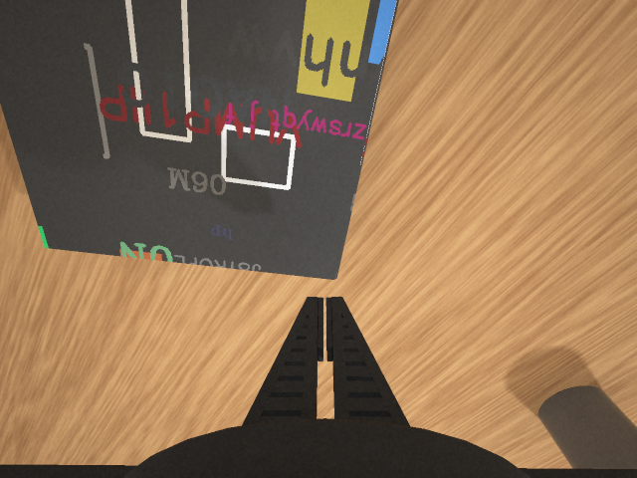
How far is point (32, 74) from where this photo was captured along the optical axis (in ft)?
0.326

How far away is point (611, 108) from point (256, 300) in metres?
0.187

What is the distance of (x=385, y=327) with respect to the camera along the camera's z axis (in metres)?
0.185

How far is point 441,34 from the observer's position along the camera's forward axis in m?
0.115

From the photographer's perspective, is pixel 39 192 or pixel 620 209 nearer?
pixel 39 192

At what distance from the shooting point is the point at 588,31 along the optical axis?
116 millimetres

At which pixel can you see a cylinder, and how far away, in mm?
[590, 429], 195 mm

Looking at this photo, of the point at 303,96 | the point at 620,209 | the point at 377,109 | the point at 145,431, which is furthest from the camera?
the point at 145,431

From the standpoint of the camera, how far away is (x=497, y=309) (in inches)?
7.11

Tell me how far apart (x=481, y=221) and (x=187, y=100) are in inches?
5.51

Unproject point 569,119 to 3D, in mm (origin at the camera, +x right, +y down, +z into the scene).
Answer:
(107, -51, 131)

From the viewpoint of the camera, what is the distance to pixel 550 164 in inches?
5.51

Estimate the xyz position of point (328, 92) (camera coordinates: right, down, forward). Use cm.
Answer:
(0.4, -5.0, 10.4)

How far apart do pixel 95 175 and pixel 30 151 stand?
22 millimetres

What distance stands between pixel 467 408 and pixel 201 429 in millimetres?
198

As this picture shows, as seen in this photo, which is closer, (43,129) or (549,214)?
(43,129)

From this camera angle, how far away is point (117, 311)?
0.173m

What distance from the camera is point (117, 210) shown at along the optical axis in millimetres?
122

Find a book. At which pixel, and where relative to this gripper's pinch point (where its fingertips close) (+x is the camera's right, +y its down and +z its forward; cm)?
[194,124], offset (-4.6, -6.4, -0.2)
